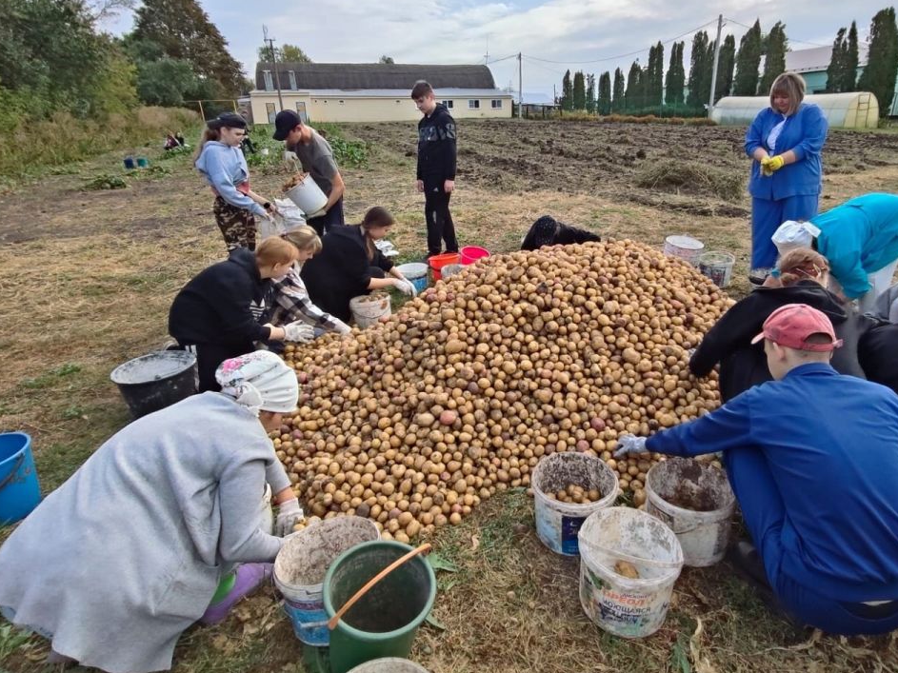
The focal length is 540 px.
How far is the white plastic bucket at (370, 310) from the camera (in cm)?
470.3
